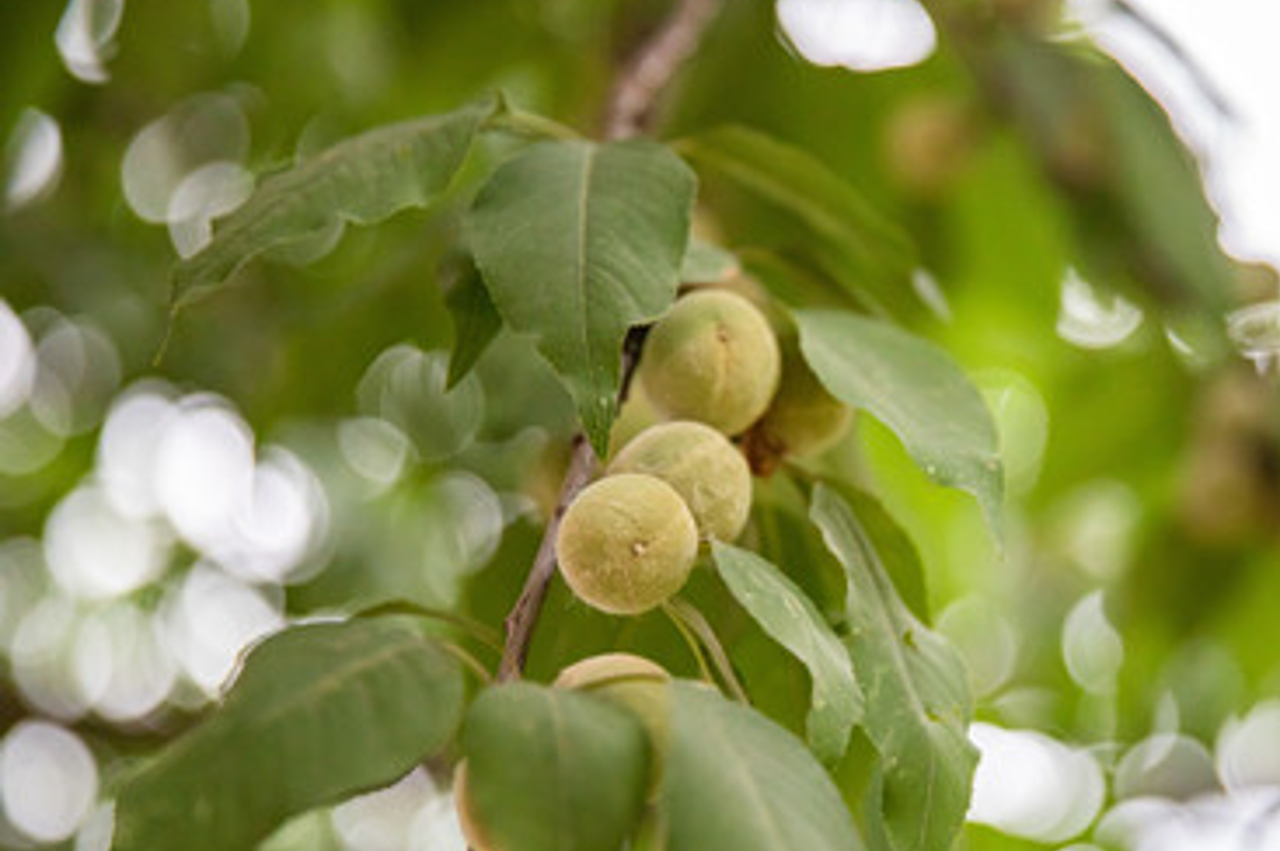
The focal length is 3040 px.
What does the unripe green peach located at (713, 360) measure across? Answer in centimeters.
About 2.9 cm.
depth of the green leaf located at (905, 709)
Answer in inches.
About 24.6 in.
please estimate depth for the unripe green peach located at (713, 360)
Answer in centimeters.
About 66.6 cm.
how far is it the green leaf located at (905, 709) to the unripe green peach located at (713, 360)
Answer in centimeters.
About 9.4 cm.
